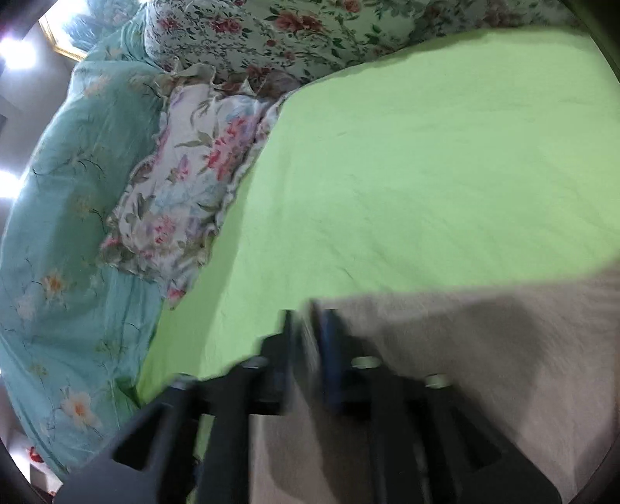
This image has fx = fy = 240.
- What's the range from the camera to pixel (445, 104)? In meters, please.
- Depth: 0.104 m.
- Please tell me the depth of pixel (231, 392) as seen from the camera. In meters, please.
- Maybe 0.063 m.
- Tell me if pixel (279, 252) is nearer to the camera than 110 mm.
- Nope
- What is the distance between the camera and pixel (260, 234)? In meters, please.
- About 0.234 m from the camera.
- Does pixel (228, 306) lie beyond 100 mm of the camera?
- Yep
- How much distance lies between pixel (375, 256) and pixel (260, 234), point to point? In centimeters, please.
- Just about 13.9 cm.
